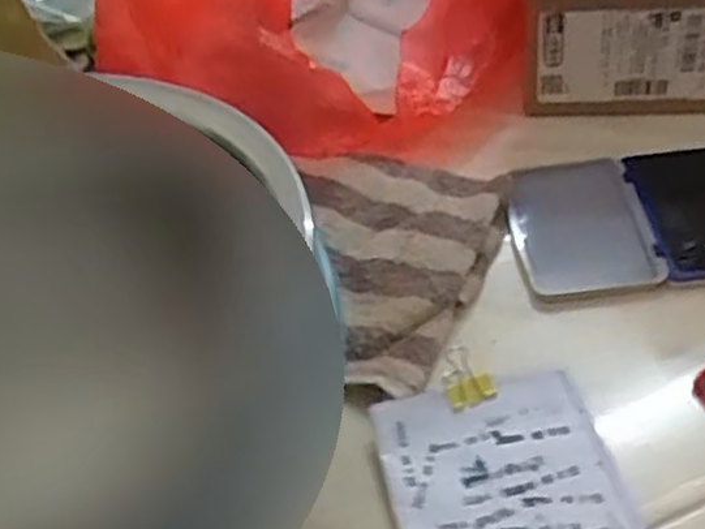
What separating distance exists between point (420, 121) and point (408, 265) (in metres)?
0.139

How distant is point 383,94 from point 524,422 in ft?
0.974

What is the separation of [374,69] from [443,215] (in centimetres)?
18.7

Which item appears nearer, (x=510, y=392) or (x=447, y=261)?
(x=510, y=392)

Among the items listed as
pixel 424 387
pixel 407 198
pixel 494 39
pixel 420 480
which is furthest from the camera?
pixel 494 39

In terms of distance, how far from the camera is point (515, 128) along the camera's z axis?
0.666 m

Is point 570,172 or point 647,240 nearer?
point 647,240

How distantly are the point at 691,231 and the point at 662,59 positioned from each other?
141mm

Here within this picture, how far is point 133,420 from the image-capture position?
473 mm

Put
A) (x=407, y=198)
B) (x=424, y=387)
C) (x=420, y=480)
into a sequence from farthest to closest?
(x=407, y=198) → (x=424, y=387) → (x=420, y=480)

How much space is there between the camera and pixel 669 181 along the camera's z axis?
1.933 feet

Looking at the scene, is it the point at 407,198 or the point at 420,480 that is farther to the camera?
the point at 407,198

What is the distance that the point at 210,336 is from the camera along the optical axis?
475 millimetres

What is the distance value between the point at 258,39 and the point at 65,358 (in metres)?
0.238

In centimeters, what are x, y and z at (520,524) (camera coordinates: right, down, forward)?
(8.0, 12.4, 43.2)

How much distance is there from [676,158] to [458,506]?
11.92 inches

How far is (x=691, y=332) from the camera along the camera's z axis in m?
0.504

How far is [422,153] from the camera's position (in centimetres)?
62.8

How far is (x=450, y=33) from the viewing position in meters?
0.677

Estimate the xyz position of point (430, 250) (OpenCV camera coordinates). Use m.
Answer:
(0.047, -0.008, 0.546)

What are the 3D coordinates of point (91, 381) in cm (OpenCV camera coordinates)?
(-12.9, 5.8, 46.3)

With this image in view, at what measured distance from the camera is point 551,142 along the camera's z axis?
645 millimetres

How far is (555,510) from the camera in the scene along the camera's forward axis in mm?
434
